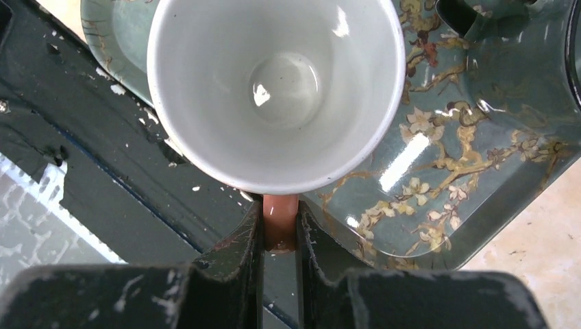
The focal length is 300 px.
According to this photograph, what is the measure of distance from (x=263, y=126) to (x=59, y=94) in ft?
0.649

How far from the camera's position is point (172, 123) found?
95mm

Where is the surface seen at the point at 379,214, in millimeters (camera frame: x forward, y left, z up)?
(205, -61, -33)

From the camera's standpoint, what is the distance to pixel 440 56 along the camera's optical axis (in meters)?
0.178

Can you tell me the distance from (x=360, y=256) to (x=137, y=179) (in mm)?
178

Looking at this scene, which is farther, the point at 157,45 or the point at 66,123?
the point at 66,123

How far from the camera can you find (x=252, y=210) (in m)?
0.125

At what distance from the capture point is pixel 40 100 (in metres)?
0.231

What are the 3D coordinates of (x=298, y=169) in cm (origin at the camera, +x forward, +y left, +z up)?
(10.6, -0.3, -0.1)

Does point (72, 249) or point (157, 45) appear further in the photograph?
point (72, 249)

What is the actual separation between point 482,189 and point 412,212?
4.6 cm

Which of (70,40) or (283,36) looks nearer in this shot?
(283,36)

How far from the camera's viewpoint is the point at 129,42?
210 millimetres

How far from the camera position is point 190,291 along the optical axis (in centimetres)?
3.6

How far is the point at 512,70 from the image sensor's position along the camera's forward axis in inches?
4.77

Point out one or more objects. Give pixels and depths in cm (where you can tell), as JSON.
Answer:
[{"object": "tray", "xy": [479, 137], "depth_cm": 18.4}, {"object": "empty mug", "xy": [274, 82]}]

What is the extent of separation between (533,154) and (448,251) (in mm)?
80

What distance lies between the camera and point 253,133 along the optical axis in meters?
0.125
